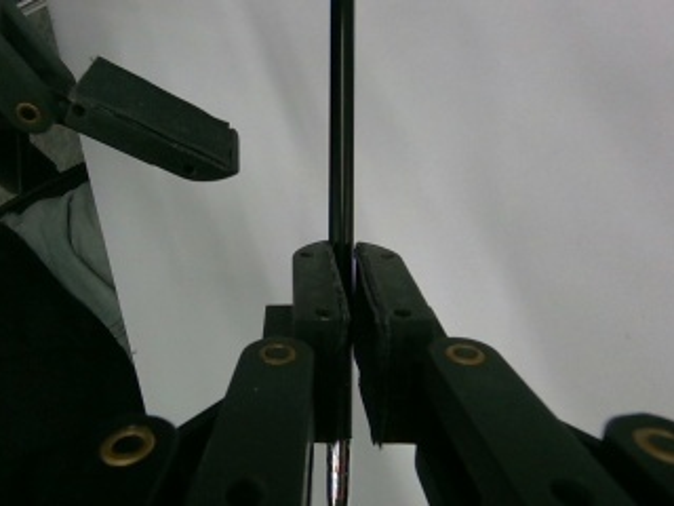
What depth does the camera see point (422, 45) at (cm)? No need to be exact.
22 cm
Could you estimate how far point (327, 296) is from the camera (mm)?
82 mm
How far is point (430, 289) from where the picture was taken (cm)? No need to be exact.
20 cm
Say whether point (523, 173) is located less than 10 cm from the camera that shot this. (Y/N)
N
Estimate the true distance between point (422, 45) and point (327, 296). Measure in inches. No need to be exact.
7 in
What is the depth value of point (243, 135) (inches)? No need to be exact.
9 in
